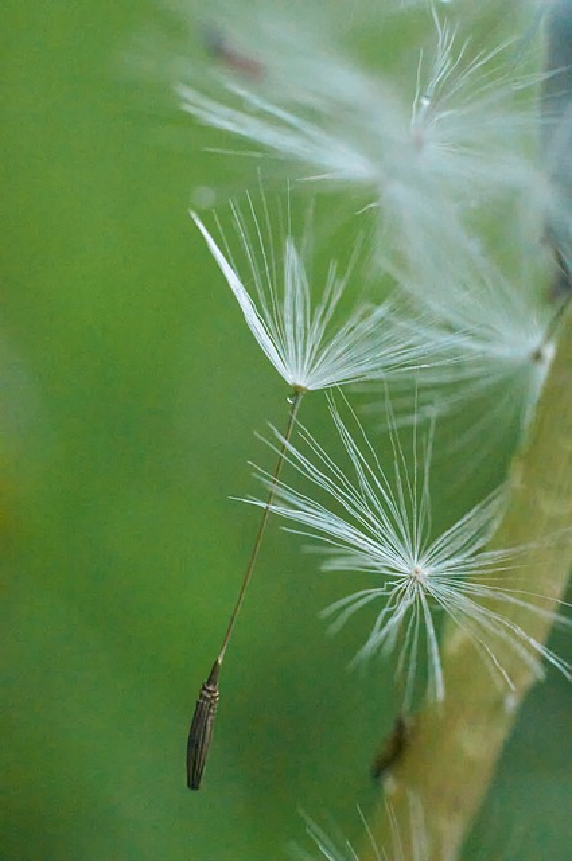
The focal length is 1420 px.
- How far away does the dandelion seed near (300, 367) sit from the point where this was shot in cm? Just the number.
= 4.0
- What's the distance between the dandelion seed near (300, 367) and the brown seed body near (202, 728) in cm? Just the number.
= 1.0
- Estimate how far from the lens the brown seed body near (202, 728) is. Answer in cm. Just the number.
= 3.8
